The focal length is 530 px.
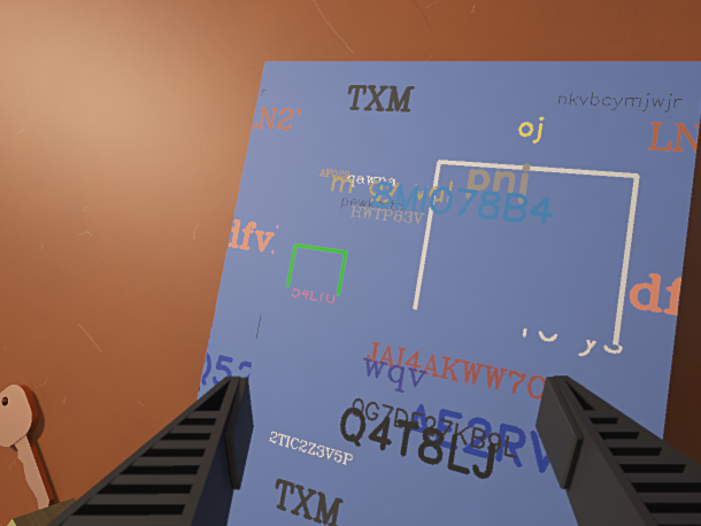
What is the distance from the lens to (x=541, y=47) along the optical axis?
0.568 ft

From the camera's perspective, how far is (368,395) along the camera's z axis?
0.548ft

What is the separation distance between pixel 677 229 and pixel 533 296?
0.042m

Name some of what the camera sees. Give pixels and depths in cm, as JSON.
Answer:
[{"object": "key", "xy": [17, 431], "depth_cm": 22.7}, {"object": "book", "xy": [445, 294], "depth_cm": 16.2}]

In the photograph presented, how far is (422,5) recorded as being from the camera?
190mm

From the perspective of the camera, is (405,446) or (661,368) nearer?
(661,368)

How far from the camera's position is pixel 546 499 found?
0.146 m

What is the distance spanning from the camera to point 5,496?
0.752 feet

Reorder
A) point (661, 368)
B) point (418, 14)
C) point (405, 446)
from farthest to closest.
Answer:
point (418, 14) → point (405, 446) → point (661, 368)

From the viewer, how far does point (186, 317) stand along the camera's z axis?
0.209 m

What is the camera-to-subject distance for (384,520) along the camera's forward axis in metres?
0.160

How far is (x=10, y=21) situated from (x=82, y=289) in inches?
6.07

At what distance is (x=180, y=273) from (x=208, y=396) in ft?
0.377

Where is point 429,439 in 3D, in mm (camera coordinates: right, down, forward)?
(24, 53, 159)

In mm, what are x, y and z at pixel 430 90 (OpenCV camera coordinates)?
(26, -57, 173)

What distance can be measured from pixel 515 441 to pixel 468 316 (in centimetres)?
3.7

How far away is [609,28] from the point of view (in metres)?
0.166
